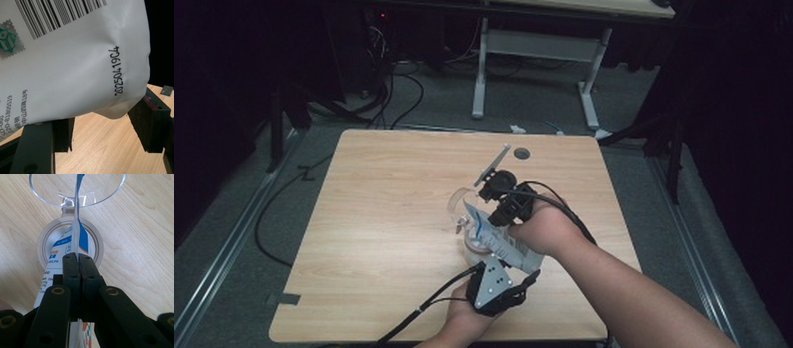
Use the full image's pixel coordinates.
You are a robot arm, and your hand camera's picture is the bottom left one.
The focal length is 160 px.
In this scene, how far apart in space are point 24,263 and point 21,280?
1.17 inches

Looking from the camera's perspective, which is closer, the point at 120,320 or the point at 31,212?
the point at 120,320

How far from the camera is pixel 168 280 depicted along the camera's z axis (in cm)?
30.9

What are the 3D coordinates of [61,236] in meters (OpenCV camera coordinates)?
(-0.032, -0.030, 0.188)

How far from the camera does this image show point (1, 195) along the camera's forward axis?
0.841ft

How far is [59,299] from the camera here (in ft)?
0.223

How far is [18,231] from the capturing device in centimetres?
26.1

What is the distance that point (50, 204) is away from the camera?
272mm

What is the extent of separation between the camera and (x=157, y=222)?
0.306 meters

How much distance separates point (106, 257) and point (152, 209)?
12.2 centimetres

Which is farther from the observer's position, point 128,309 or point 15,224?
point 15,224

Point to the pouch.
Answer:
(76, 237)

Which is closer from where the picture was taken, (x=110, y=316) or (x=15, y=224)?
(x=110, y=316)

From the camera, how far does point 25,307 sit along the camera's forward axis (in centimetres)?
26.2

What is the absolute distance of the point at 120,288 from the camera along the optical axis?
293 millimetres

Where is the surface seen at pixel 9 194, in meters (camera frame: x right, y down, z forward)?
(-0.135, -0.117, 0.259)

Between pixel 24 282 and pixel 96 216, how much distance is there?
6.78 inches

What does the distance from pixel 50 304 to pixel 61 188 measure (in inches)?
10.19
